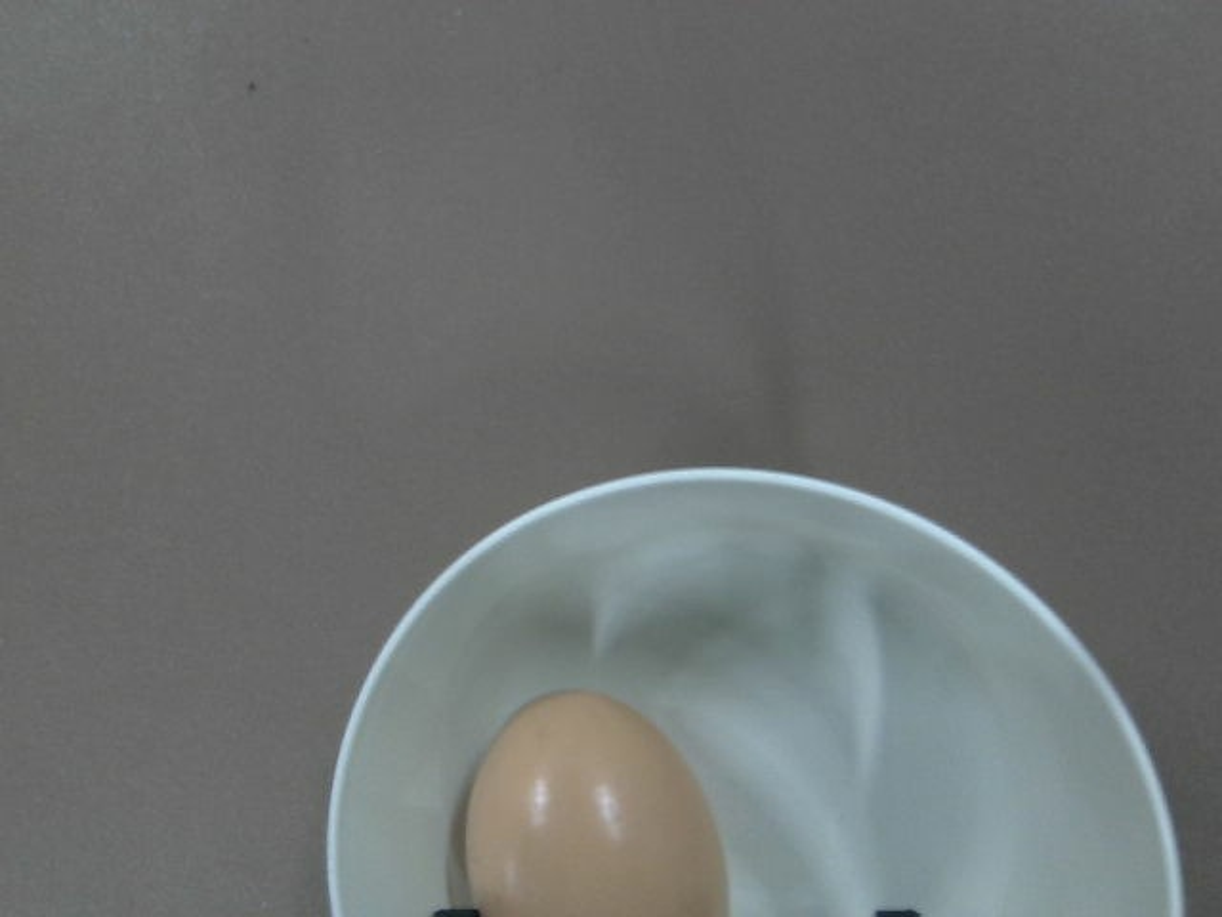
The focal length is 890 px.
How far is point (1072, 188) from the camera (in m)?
0.17
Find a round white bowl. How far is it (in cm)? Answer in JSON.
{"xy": [764, 482], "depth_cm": 15.5}
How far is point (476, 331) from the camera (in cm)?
18.2
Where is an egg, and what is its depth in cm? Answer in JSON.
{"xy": [596, 812], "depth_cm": 14.8}
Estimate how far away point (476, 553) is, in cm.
15.8
